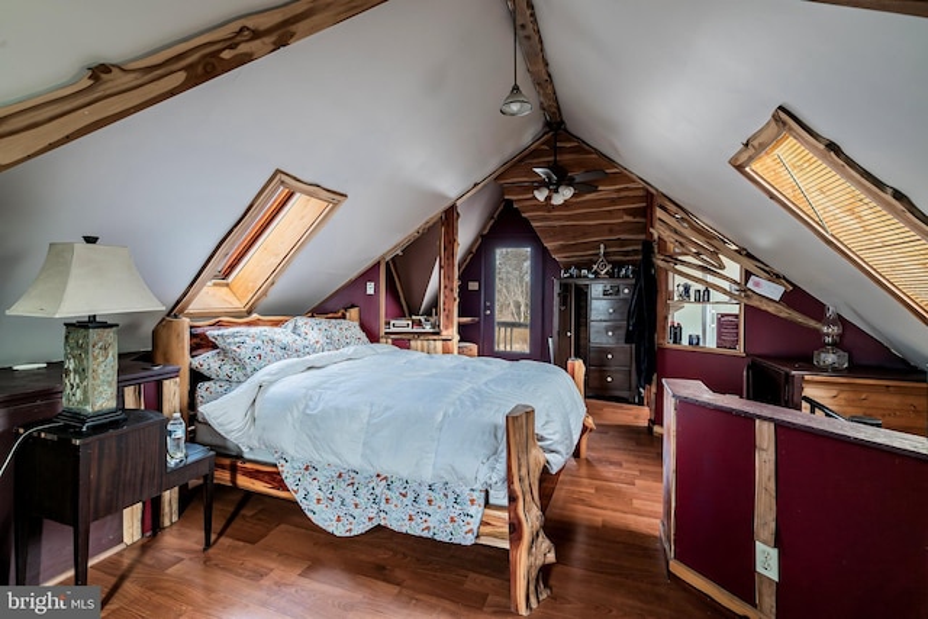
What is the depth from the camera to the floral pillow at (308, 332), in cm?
362.5
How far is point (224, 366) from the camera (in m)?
2.855
